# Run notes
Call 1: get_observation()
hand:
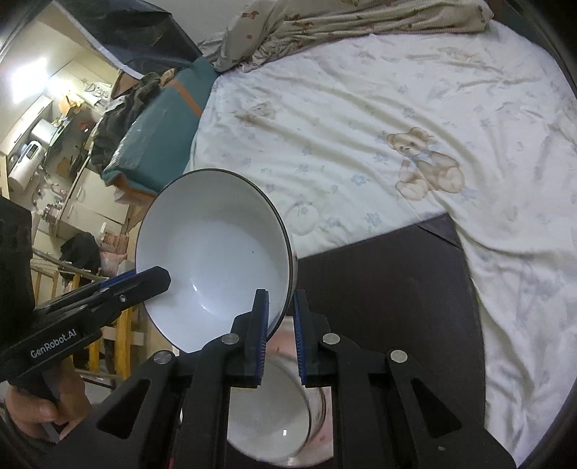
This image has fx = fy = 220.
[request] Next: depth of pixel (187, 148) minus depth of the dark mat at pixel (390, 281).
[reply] approximately 377 mm
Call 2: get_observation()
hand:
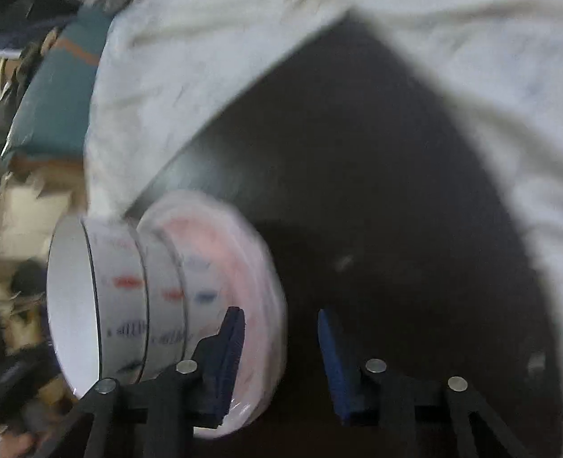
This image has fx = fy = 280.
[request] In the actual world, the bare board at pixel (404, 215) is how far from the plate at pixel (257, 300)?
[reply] approximately 102 mm
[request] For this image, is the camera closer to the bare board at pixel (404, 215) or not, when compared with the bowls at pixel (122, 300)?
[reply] no
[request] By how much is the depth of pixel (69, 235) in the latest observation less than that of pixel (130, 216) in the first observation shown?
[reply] 2011 mm
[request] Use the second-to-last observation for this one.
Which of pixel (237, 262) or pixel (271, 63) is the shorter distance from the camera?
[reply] pixel (237, 262)
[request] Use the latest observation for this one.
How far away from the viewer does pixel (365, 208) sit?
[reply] approximately 168 mm
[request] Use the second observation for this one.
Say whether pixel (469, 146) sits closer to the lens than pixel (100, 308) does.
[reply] no
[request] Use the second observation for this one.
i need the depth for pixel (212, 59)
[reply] approximately 286 mm
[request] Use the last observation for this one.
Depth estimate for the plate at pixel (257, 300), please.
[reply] approximately 161 mm
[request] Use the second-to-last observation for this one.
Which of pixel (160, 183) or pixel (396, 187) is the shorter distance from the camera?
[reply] pixel (396, 187)
